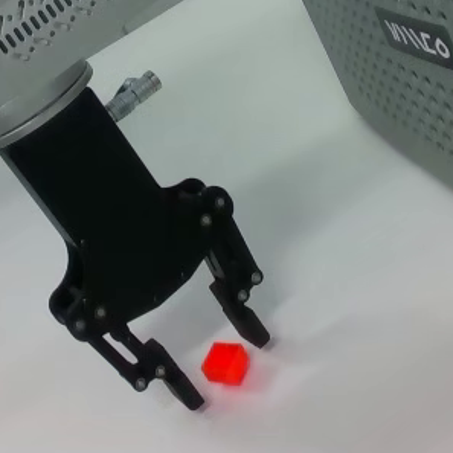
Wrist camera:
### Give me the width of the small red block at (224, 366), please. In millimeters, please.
20 mm

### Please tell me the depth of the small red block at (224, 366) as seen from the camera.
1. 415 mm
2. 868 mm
1

